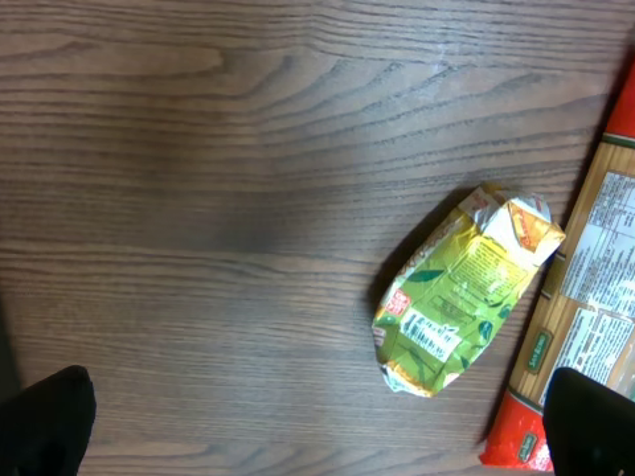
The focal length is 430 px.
The green packet at (466, 291) sits 9.7 inches from the camera.
From the viewpoint of this photo, pixel (128, 239) is 11.1 inches away.
Looking through the camera, pixel (496, 156) is about 10.6 inches away.
